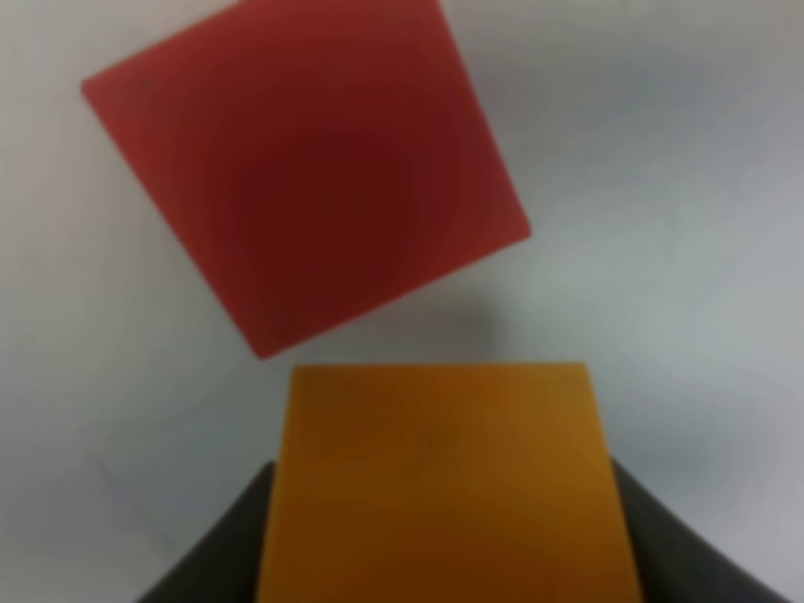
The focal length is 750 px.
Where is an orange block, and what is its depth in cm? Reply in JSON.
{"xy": [440, 484], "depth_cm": 9.6}
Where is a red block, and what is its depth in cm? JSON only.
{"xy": [308, 141], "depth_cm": 9.7}
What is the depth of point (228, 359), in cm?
14.4
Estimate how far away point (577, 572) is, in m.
0.092
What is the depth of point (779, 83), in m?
0.134
